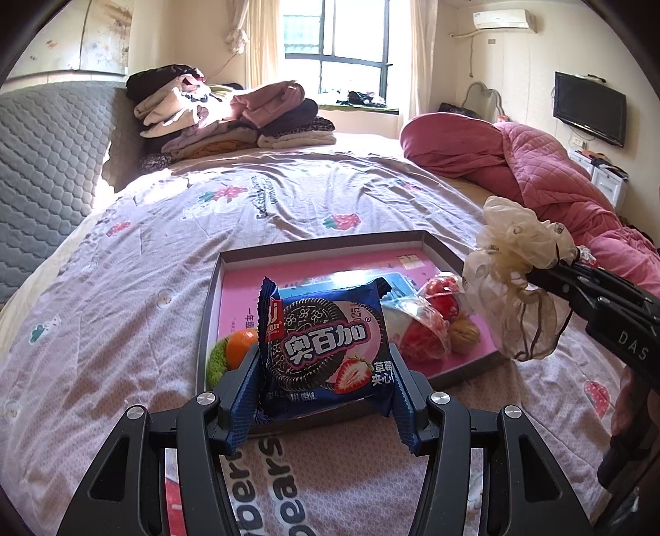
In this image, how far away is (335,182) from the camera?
59.3 cm

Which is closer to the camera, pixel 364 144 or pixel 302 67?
pixel 364 144

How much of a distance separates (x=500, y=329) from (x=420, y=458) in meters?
0.109

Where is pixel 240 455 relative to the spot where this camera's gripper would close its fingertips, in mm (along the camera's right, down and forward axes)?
(-61, 89, 15)

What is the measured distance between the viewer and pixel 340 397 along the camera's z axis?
0.091 metres

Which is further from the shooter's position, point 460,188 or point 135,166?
point 135,166

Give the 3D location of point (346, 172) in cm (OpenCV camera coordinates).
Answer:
(5.4, -30.1, 64.5)

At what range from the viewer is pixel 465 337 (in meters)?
0.202

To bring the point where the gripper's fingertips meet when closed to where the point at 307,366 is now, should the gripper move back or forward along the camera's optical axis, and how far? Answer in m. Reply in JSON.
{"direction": "back", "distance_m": 0.034}

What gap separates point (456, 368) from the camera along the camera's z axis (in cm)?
17.1

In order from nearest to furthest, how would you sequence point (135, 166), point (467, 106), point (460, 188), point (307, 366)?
point (307, 366) < point (460, 188) < point (135, 166) < point (467, 106)

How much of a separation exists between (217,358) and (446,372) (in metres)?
0.181

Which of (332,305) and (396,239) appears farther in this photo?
(396,239)

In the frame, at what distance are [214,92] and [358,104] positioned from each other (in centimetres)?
190.7

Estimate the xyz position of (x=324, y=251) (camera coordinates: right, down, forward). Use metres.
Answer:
(-0.002, -0.043, 0.344)

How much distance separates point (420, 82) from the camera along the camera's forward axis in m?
2.048

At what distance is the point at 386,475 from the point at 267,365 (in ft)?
0.414

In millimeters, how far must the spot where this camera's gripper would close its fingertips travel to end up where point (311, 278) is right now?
188

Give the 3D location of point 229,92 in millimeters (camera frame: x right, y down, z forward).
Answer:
(-662, -1308, 1290)

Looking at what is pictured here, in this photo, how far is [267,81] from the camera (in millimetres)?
1820

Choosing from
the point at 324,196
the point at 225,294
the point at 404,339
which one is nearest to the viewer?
the point at 404,339

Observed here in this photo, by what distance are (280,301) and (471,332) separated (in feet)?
0.597

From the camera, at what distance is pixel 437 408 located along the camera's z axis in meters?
0.070

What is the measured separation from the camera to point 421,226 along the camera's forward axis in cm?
44.2

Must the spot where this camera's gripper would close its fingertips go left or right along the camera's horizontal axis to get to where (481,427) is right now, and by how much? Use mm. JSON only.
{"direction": "right", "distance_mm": 51}

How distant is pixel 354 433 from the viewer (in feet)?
0.541

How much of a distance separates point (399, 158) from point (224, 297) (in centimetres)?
83.5
